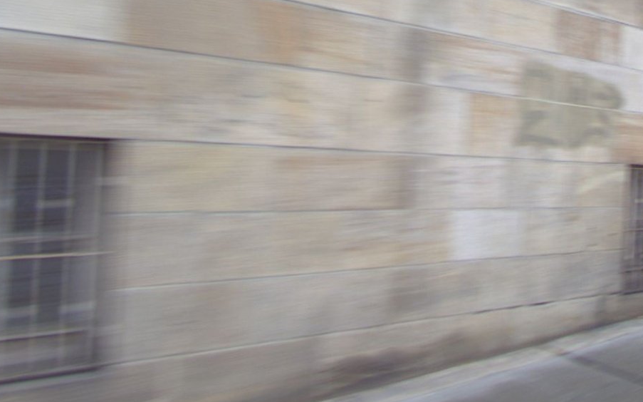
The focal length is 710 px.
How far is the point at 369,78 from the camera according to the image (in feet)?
12.3

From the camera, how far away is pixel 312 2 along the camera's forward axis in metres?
3.54

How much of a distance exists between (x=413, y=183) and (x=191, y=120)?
4.36 feet

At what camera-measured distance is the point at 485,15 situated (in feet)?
13.5

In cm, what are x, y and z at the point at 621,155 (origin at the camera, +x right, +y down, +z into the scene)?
(219, -31, 493)

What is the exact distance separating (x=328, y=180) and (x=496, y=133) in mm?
1220

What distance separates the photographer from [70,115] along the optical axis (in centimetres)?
305

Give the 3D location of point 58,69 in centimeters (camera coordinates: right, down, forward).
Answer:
(-105, -52, 302)

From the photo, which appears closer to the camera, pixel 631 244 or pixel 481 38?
pixel 481 38

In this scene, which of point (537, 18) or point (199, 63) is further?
point (537, 18)

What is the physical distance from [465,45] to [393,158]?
0.81 m

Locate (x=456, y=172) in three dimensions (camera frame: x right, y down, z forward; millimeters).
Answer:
(801, -164, 4126)

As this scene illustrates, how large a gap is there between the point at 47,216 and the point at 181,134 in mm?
641

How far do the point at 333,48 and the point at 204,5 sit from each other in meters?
0.70

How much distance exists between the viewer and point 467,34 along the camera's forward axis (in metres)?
4.10

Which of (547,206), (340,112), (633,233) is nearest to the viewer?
(340,112)

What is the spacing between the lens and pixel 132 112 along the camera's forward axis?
3148mm

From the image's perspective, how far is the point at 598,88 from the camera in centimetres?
475

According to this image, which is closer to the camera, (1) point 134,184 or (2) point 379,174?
(1) point 134,184

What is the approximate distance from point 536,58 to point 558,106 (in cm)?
37

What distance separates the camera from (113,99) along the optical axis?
3106 millimetres

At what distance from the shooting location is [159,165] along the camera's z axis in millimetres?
3232

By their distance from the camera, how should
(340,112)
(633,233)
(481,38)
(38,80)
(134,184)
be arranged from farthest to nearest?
(633,233)
(481,38)
(340,112)
(134,184)
(38,80)
